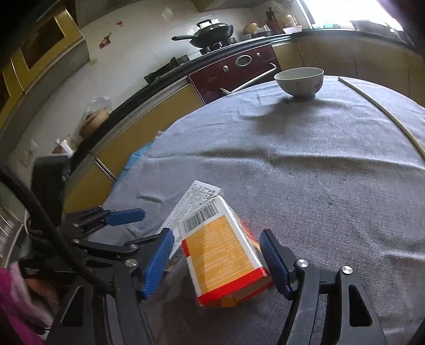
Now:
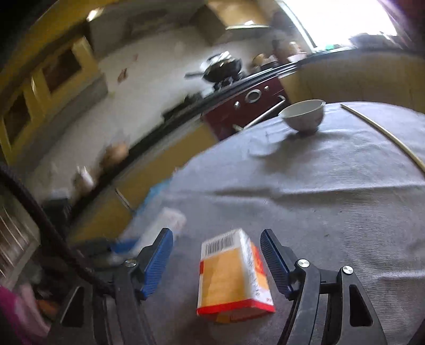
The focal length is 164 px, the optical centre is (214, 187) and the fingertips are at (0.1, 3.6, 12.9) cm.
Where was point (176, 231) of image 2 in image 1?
[161, 195]
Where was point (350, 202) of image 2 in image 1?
[354, 172]
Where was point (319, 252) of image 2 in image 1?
[323, 221]
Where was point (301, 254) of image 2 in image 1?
[304, 222]
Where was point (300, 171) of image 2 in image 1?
[298, 134]
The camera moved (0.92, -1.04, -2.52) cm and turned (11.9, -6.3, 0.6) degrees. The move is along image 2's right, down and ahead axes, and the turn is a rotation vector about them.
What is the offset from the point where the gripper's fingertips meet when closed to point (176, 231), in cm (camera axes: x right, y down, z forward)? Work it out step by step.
Match in image 1: (161, 195)
Lens distortion: small
Without the rotation = (161, 195) rotated by (-11.9, 6.3, -0.6) degrees = (179, 230)
Shift in x = 179 − 176 = 3 px, too small to triangulate
Estimated depth ≈ 20.4 cm
Right of the camera ≈ -4.9 cm
Down from the camera ≈ 5.7 cm
Offset = (right, down, depth) − fingertips = (-4.9, 5.7, 20.4) − (0.1, 3.6, 12.9) = (-5.0, 2.1, 7.5) cm
Between the fingers? no
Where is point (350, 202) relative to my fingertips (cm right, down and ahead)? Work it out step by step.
Match in image 1: (354, 172)
Lens distortion: too large to triangulate
Estimated depth ≈ 13.7 cm
Right of the camera ≈ 15.4 cm
Down from the camera ≈ 1.8 cm
Offset = (right, down, depth) − fingertips = (15.4, 1.8, 13.7) − (0.1, 3.6, 12.9) = (15.3, -1.8, 0.8) cm
Between the fingers? no
